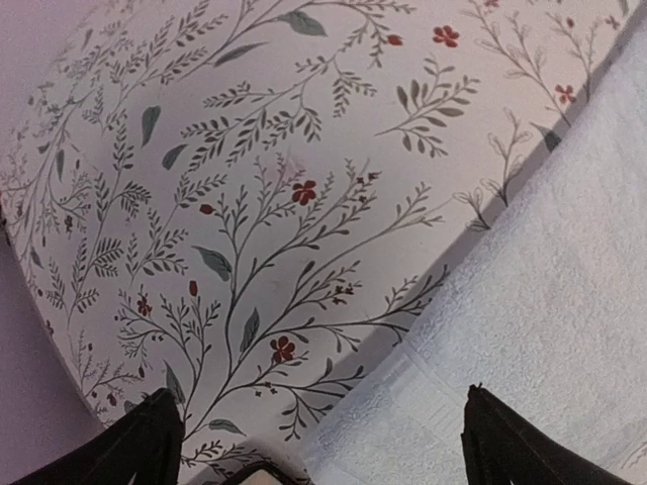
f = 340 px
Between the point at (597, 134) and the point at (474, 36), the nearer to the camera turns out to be the point at (597, 134).
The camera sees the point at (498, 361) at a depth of 6.3 in.
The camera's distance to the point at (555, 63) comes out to 6.1 in.
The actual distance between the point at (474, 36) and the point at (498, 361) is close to 7.3 in.
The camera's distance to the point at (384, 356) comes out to 6.9 in.
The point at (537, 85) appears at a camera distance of 6.2 in.
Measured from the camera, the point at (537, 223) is 6.1 in away.
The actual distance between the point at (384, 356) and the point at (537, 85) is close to 7.0 in.
